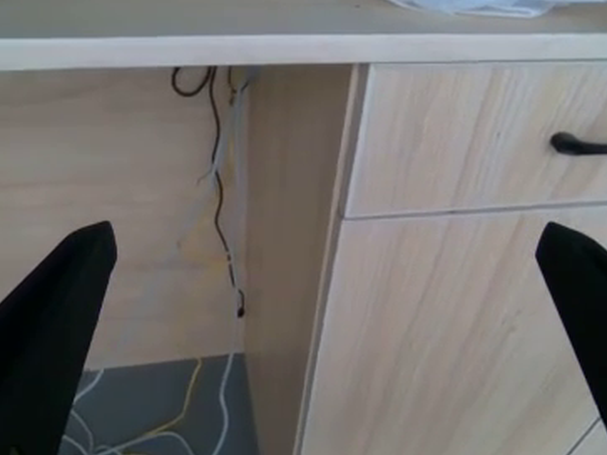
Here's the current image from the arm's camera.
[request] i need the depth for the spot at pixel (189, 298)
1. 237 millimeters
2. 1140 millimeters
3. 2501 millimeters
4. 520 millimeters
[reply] 2
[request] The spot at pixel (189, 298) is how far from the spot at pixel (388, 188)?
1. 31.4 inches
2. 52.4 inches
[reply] 1
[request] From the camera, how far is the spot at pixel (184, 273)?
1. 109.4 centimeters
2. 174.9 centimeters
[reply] 1
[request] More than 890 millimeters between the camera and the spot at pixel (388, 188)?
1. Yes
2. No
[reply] 2
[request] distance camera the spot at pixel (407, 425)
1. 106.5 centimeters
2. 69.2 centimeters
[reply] 2
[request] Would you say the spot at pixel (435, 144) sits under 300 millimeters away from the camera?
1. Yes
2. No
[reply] 2
